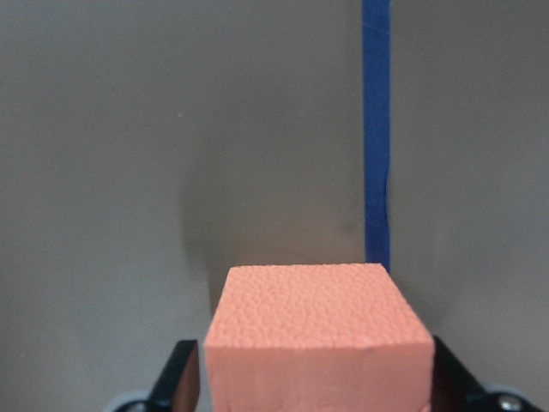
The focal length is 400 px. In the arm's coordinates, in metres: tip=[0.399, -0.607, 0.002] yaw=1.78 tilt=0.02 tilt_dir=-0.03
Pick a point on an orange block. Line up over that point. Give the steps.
Orange block: at (319, 339)
Going straight down, the gripper lands at: (305, 343)
Gap right in the picture ≈ 0.001 m
Gap up in the picture ≈ 0.029 m
Picture right, in the arm's axes = (cos(yaw), sin(yaw)) = (cos(1.78), sin(1.78)) = (-0.208, 0.978)
Picture up, in the arm's axes = (-sin(yaw), cos(yaw)) = (-0.978, -0.208)
Move = gap right · picture right + gap up · picture up = 0.001 · (-0.208, 0.978) + 0.029 · (-0.978, -0.208) = (-0.029, -0.005) m
Target = tip + move = (0.399, -0.607) + (-0.029, -0.005) = (0.370, -0.612) m
Distance to move = √((-0.029)² + (-0.005)²) = 0.029 m
Lined up before the move (within 0.02 m)? 0.029 ≥ 0.02, so no
